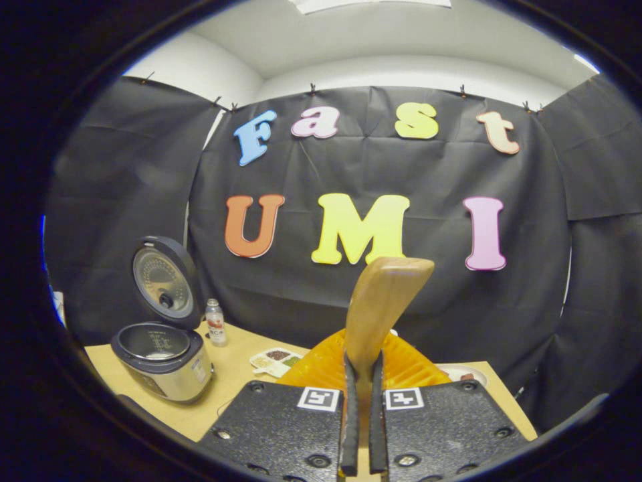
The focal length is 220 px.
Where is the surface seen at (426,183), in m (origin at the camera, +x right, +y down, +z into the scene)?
(0.402, -0.262, 0.753)

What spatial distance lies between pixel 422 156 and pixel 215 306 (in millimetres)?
1011

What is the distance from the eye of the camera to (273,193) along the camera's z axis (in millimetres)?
937

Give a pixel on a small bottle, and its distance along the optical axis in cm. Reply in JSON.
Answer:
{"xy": [215, 323], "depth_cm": 63.5}

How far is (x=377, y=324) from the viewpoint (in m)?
0.087

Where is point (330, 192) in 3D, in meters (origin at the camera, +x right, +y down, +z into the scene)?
(0.035, -0.224, 0.871)

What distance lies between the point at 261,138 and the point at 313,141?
0.311 metres

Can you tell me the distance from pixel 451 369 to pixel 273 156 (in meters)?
1.211

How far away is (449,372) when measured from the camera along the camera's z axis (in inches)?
18.11

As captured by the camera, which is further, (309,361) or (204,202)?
(204,202)

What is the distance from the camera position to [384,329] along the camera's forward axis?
8.7 cm

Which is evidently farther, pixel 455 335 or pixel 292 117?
pixel 292 117

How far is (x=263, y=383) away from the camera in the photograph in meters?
0.067

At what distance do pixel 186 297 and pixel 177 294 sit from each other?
0.038m

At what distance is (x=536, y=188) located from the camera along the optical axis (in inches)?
21.20

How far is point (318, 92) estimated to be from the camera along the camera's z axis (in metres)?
0.952

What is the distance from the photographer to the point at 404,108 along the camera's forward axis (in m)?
0.794

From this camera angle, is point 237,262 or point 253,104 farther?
point 253,104
